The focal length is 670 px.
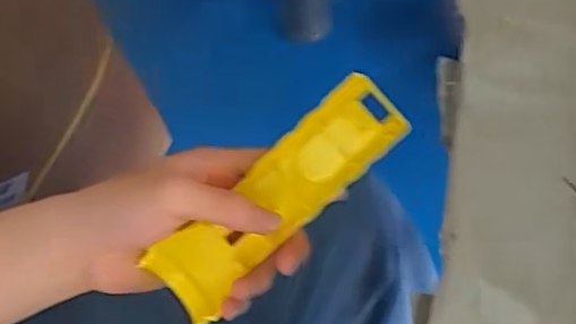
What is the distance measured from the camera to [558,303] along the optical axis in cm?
35.0

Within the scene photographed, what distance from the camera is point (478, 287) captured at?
1.172ft

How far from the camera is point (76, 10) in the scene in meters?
0.748

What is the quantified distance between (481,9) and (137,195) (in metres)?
0.239

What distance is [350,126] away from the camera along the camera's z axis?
36.5 centimetres

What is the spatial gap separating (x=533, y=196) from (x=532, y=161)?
0.075ft

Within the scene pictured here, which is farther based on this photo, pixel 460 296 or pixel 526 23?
pixel 526 23

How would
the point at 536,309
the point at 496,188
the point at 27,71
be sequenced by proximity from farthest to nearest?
the point at 27,71 > the point at 496,188 > the point at 536,309

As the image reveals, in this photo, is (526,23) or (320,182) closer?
(320,182)

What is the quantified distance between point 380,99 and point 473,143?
71 mm

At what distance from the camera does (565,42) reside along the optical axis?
405mm

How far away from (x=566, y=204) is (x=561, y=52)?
9.6 cm

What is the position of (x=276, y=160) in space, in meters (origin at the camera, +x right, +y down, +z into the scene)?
(-0.006, -0.001, 0.369)

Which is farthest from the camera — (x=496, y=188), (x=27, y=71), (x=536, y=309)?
(x=27, y=71)

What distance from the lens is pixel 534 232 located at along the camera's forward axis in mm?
368

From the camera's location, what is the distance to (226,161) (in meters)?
0.374

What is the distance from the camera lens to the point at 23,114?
731 millimetres

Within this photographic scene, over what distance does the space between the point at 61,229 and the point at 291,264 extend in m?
0.126

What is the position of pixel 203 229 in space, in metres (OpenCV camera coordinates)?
(-0.049, 0.039, 0.385)

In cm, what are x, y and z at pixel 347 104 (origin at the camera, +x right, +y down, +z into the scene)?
(3.3, -3.1, 36.6)

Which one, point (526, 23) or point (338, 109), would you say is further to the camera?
point (526, 23)

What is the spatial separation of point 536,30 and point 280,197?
7.51 inches

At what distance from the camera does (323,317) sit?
63.2 centimetres
